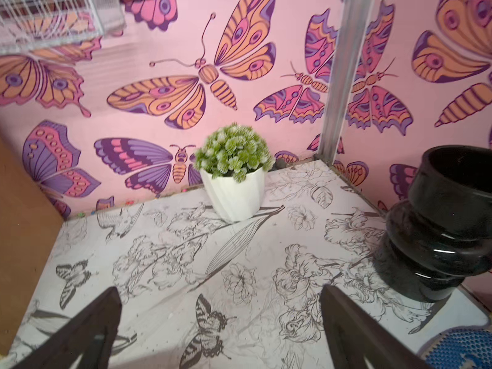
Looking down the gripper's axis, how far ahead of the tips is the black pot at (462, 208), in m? 0.11 m
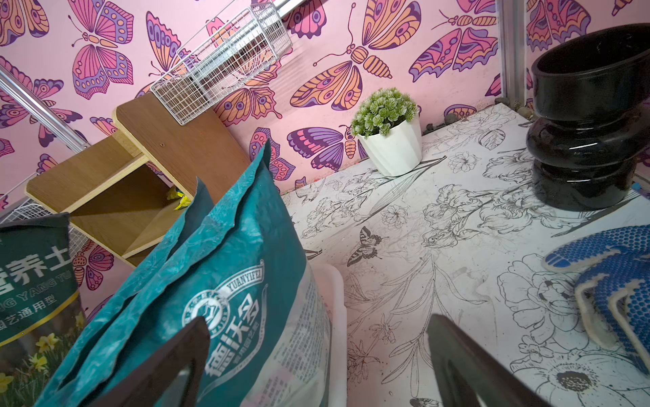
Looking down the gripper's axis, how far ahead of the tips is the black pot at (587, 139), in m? 0.20 m
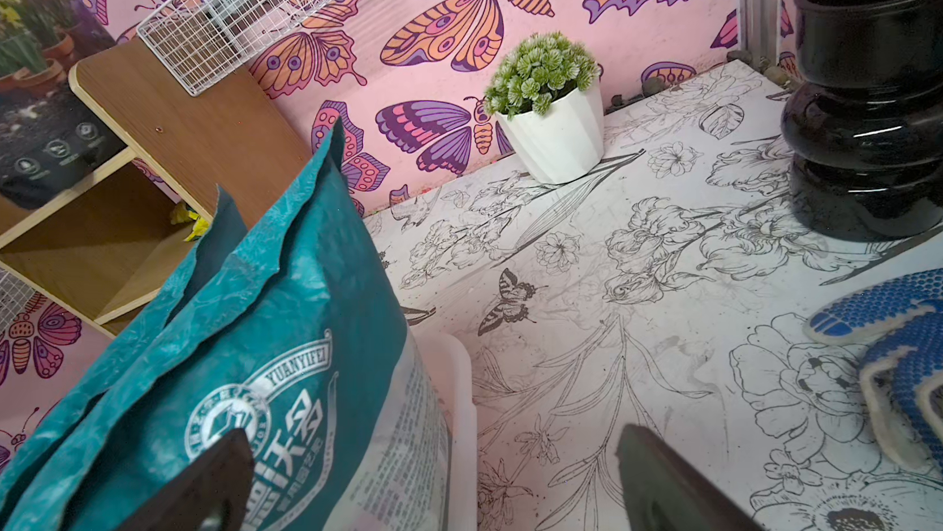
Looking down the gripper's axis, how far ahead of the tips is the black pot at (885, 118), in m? 0.20 m
